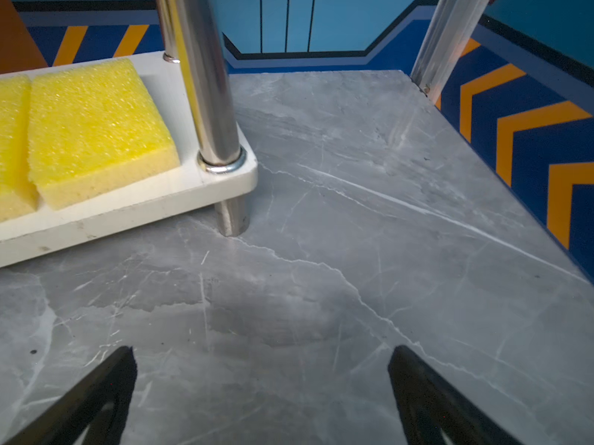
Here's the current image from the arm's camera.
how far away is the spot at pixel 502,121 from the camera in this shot About 34.0 cm from the camera.
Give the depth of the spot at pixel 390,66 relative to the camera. It's 43.1 cm away.
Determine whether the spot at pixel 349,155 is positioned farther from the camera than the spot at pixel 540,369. Yes
